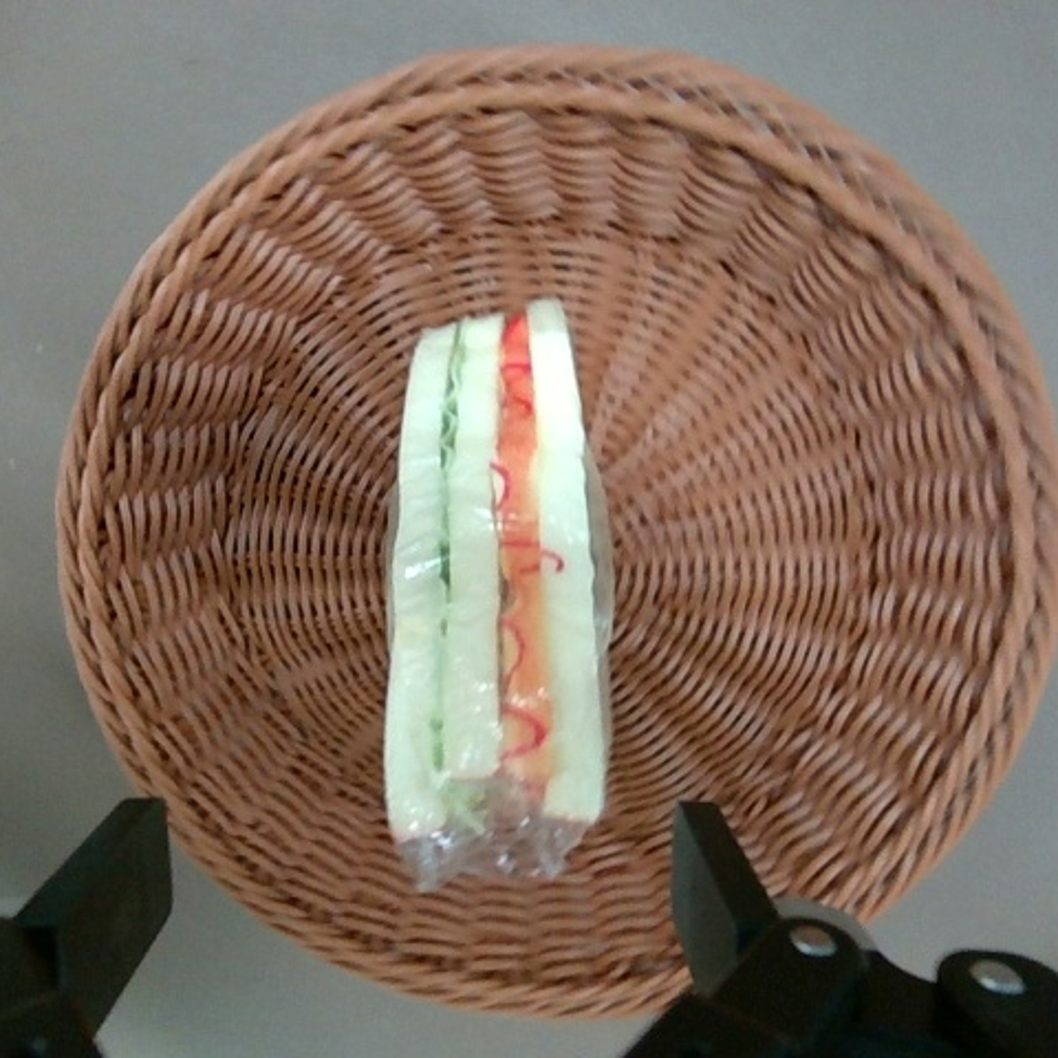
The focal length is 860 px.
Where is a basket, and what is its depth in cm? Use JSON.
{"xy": [838, 552], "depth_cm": 28.3}
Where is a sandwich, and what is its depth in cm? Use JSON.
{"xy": [494, 596], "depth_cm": 20.4}
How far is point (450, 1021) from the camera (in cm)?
35.0
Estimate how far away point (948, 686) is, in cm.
25.7
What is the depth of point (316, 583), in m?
0.298
